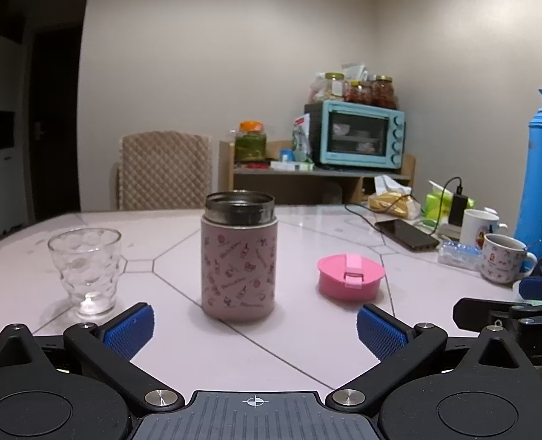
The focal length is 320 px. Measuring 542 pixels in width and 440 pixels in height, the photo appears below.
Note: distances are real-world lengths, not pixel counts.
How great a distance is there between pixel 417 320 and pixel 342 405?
328 mm

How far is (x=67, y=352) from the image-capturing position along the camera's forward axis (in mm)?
79

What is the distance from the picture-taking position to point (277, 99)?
59.27 inches

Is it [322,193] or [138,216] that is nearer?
[138,216]

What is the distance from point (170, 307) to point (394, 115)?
136.1 centimetres

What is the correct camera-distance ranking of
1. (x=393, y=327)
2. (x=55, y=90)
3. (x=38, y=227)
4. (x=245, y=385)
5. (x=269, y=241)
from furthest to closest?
(x=55, y=90) > (x=38, y=227) > (x=269, y=241) > (x=245, y=385) > (x=393, y=327)

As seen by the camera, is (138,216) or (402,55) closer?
(138,216)

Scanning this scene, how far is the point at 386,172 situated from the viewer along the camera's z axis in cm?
143.4

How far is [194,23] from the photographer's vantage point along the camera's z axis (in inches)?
51.39

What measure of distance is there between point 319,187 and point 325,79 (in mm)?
525

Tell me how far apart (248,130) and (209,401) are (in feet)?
4.570

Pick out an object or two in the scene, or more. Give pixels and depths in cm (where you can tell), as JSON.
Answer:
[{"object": "pink bottle", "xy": [239, 256], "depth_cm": 30.6}, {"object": "white table", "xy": [416, 288], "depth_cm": 41.7}, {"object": "dimpled clear glass", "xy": [87, 273]}]

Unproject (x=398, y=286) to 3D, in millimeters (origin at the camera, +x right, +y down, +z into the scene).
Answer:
(181, 93, 421)

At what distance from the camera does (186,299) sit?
0.365 metres

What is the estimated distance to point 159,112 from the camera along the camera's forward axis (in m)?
1.384

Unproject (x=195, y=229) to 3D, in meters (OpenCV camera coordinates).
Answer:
(-0.153, 0.018, 0.635)

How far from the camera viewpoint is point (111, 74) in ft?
4.172

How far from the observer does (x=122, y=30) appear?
122.3 centimetres
